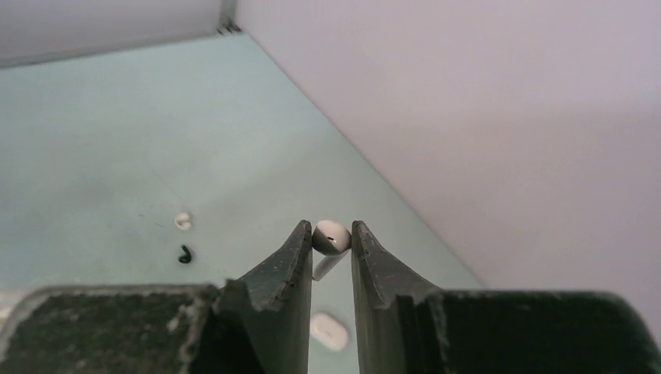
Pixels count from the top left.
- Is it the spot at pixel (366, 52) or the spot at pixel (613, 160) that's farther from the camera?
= spot at pixel (366, 52)
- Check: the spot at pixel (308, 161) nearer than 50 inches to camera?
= Yes.
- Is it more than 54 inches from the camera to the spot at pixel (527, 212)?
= No.
